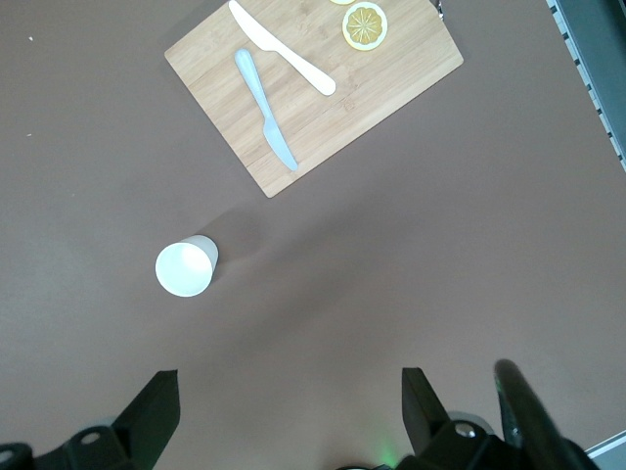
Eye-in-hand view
Tell me whether the wooden cutting board at pixel (379,80) needs to go down or up in the image to reach the cup. down
Getting the cup to the wooden cutting board at pixel (379,80) means moving it which way on screen, right or left? right
With the gripper camera view in mind, would the cup be wider than 1 inch? yes
